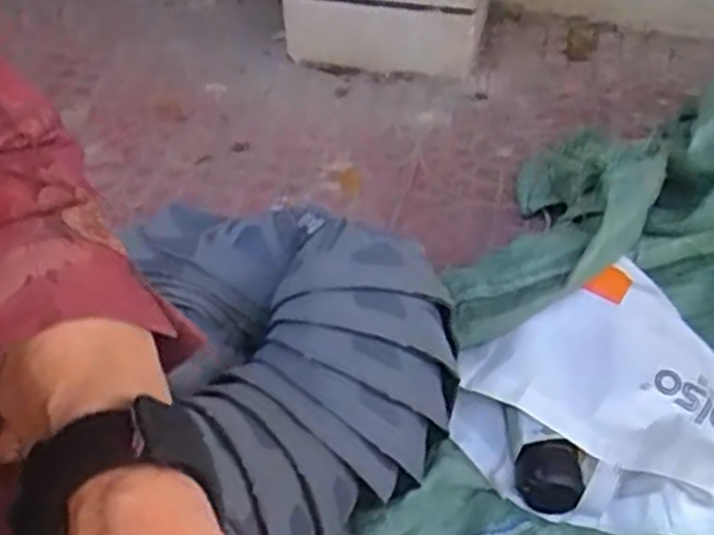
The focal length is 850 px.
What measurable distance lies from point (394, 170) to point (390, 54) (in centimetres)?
15.9

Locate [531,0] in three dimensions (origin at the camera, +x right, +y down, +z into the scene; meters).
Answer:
(0.261, -0.396, 1.263)

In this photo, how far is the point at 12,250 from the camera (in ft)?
0.908

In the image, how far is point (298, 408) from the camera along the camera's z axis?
2.288 feet

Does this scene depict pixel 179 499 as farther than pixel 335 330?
No

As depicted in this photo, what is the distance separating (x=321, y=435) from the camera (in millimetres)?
693

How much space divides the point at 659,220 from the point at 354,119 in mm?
473

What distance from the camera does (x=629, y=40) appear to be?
1306 mm

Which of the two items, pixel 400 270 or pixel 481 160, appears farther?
pixel 481 160

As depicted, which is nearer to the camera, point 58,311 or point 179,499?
point 179,499

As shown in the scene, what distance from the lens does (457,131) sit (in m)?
1.183

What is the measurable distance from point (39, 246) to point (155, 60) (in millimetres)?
1104

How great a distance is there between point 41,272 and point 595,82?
1122 millimetres

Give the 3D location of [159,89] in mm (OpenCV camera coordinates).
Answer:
(-282, -256, 1270)

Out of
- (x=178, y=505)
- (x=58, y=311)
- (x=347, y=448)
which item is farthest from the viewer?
(x=347, y=448)

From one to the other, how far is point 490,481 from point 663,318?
249mm

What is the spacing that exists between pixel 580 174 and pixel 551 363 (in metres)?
0.263

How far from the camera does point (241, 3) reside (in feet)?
4.460

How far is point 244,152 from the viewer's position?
45.05 inches

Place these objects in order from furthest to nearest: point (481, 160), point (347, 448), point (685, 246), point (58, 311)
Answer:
1. point (481, 160)
2. point (685, 246)
3. point (347, 448)
4. point (58, 311)

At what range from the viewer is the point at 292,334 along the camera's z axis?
28.13 inches

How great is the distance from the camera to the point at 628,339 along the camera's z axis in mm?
825

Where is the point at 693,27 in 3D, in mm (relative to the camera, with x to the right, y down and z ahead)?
(527, -376, 1307)
